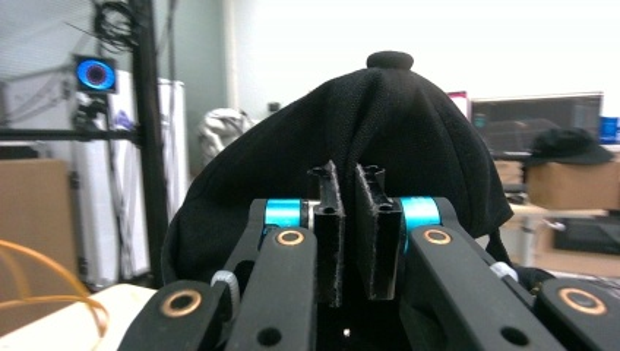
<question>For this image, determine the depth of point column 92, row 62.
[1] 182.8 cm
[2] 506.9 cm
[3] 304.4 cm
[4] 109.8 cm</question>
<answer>4</answer>
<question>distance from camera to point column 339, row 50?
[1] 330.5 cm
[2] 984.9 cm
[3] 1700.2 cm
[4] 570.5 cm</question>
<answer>1</answer>
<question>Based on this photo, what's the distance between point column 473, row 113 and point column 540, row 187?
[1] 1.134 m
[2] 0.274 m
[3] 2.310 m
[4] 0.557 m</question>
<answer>4</answer>
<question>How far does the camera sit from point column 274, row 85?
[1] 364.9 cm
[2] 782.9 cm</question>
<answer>1</answer>
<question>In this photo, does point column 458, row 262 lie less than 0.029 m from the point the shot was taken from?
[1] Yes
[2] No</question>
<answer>2</answer>
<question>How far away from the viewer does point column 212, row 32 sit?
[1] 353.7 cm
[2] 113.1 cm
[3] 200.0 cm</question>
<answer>1</answer>
